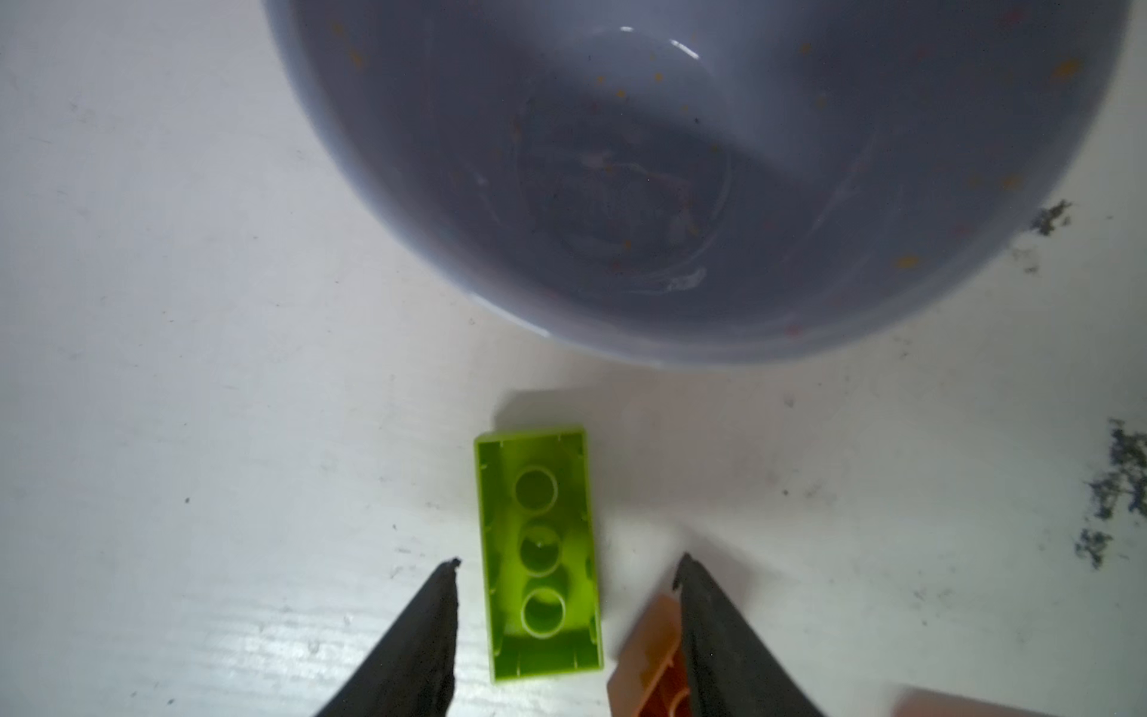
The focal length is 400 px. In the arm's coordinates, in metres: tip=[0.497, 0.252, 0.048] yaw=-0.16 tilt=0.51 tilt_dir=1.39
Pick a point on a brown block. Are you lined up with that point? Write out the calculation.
Brown block: at (645, 658)
Spot straight below the gripper: (567, 542)
Gap right in the picture ≈ 0.022 m
Gap up in the picture ≈ -0.030 m
Picture right, in the arm's axes = (cos(yaw), sin(yaw)) = (cos(-0.16), sin(-0.16)) = (0.987, -0.159)
Picture up, in the arm's axes = (-sin(yaw), cos(yaw)) = (0.159, 0.987)
Move = gap right × picture right + gap up × picture up = 0.022 × (0.987, -0.159) + (-0.030) × (0.159, 0.987) = (0.017, -0.033) m
New position = tip + move = (0.497, 0.252) + (0.017, -0.033) = (0.514, 0.219) m
Distance to move = √(0.017² + (-0.033)²) = 0.037 m
Lined up (within 0.02 m)? 0.037 ≥ 0.02, so no
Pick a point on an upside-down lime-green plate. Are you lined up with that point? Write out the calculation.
Upside-down lime-green plate: at (537, 558)
Spot straight below the gripper: (567, 542)
Gap right in the picture ≈ -0.008 m
Gap up in the picture ≈ -0.004 m
Picture right, in the arm's axes = (cos(yaw), sin(yaw)) = (cos(-0.16), sin(-0.16)) = (0.987, -0.159)
Picture up, in the arm's axes = (-sin(yaw), cos(yaw)) = (0.159, 0.987)
Move = gap right × picture right + gap up × picture up = -0.008 × (0.987, -0.159) + (-0.004) × (0.159, 0.987) = (-0.009, -0.003) m
New position = tip + move = (0.497, 0.252) + (-0.009, -0.003) = (0.488, 0.249) m
Distance to move = √((-0.009)² + (-0.003)²) = 0.009 m
Lined up (within 0.02 m)? 0.009 < 0.02, so yes
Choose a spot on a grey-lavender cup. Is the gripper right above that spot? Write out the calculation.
Grey-lavender cup: at (681, 174)
Spot straight below the gripper: (567, 542)
Gap right in the picture ≈ 0.034 m
Gap up in the picture ≈ 0.101 m
Picture right, in the arm's axes = (cos(yaw), sin(yaw)) = (cos(-0.16), sin(-0.16)) = (0.987, -0.159)
Picture up, in the arm's axes = (-sin(yaw), cos(yaw)) = (0.159, 0.987)
Move = gap right × picture right + gap up × picture up = 0.034 × (0.987, -0.159) + 0.101 × (0.159, 0.987) = (0.050, 0.094) m
New position = tip + move = (0.497, 0.252) + (0.050, 0.094) = (0.547, 0.346) m
Distance to move = √(0.050² + 0.094²) = 0.106 m
Lined up (within 0.02 m)? 0.106 ≥ 0.02, so no
